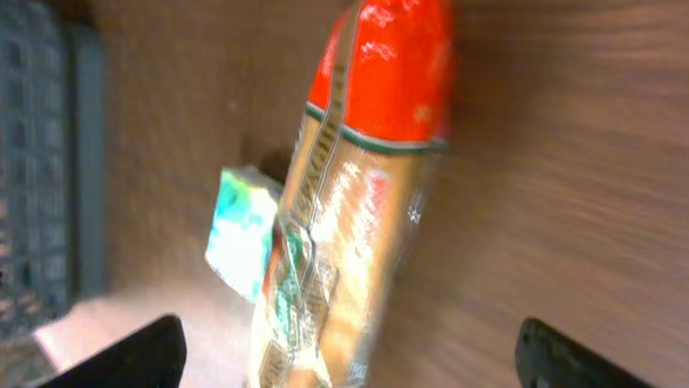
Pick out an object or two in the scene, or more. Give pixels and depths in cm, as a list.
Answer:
- spaghetti pack [353,198]: 16.1 cm
- green box [241,226]: 24.5 cm

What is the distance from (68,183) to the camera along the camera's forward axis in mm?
412

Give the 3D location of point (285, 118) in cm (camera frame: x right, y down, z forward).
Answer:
(-4.0, -5.1, 25.9)

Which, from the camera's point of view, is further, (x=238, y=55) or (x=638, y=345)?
(x=238, y=55)

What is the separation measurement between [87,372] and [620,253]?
0.578ft

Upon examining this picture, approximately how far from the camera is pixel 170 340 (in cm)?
8.8

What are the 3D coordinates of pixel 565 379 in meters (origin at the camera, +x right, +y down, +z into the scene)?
(0.043, 0.036, 0.073)

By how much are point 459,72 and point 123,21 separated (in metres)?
0.369

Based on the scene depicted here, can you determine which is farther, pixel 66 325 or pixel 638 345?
pixel 66 325

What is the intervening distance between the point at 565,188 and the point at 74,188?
1.540ft

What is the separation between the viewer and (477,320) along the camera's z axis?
0.615 ft

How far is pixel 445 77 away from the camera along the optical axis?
0.150 metres

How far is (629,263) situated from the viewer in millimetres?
148

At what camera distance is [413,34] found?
5.44 inches

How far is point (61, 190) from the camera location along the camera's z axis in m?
0.408

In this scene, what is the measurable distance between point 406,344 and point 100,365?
17.5 centimetres

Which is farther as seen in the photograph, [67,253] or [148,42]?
[67,253]

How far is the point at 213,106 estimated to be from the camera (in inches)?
12.10
